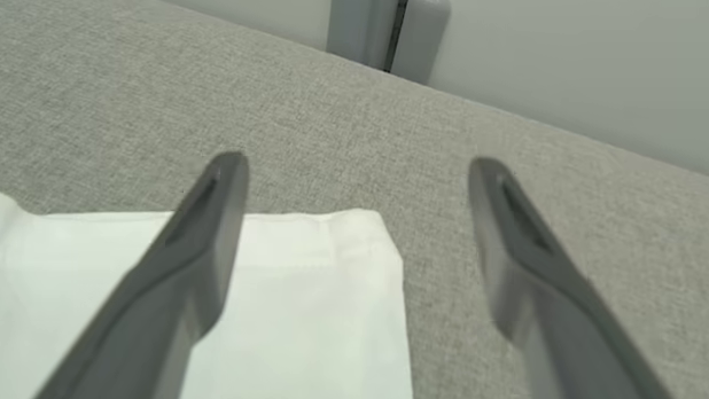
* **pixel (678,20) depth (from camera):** 416 mm
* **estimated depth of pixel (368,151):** 204 mm
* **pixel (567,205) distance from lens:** 206 mm
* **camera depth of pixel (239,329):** 153 mm
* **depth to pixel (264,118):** 204 mm
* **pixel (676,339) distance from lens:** 175 mm
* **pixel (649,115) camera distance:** 494 mm
